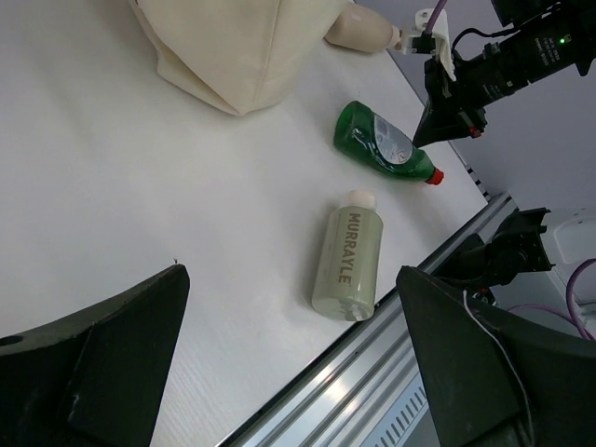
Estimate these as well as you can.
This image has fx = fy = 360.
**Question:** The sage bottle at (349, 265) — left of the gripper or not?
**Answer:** no

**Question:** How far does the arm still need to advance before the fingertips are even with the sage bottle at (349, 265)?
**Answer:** 5.6 inches

